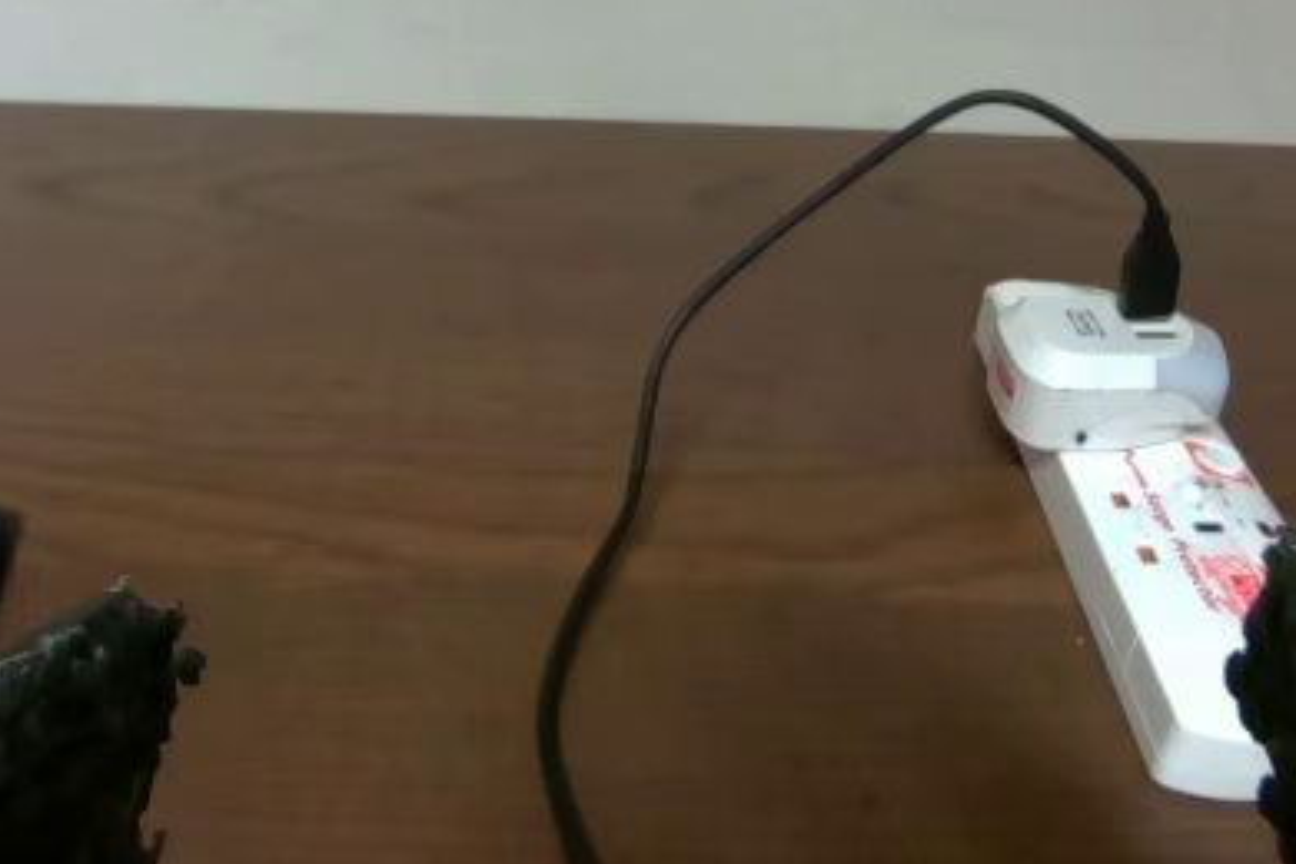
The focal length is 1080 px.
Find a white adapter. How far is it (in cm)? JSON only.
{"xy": [1104, 380], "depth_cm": 32.2}
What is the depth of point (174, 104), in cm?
62.7
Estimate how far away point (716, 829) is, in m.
0.248
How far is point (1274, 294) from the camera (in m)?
0.458
